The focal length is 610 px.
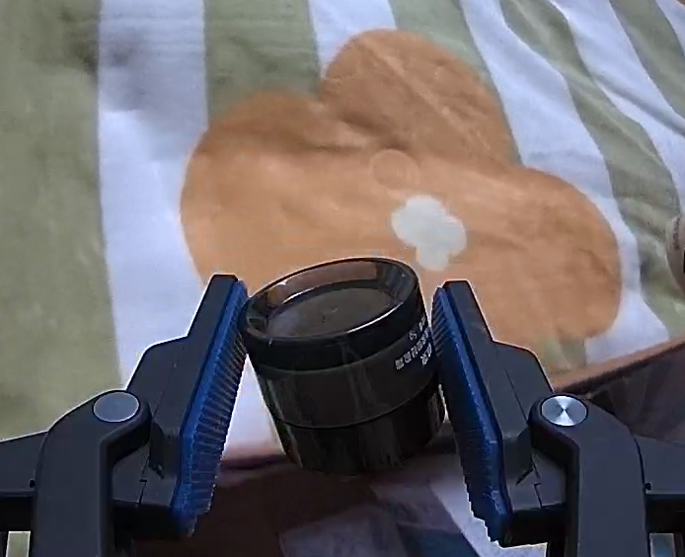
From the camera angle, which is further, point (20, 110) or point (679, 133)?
point (679, 133)

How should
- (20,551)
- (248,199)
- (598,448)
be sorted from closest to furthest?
(598,448)
(20,551)
(248,199)

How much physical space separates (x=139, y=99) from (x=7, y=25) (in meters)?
0.099

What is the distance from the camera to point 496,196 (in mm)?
382

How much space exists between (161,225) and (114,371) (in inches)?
3.22

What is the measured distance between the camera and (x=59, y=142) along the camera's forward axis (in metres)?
0.286

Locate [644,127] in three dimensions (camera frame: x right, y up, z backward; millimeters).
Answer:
(269, 121, -464)

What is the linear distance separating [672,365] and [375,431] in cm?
27.1

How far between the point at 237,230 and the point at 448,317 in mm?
226

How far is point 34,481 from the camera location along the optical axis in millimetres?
73

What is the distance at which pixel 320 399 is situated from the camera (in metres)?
0.106

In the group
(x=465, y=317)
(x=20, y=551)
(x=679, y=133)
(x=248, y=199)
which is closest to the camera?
(x=465, y=317)

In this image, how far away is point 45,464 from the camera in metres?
0.073

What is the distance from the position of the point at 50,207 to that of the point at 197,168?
0.085 meters

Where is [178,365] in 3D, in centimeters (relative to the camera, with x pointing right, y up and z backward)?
(-2.7, -1.5, -9.6)

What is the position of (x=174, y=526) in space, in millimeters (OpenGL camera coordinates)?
(-23, -36, -76)

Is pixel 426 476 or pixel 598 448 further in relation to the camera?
pixel 426 476

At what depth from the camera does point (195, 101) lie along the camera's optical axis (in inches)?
12.84

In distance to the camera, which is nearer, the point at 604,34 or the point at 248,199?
the point at 248,199

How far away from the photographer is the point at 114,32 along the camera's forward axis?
31.7cm

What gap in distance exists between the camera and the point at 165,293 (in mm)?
297

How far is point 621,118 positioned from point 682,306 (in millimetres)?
172

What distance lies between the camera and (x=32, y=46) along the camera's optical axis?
29.3 cm
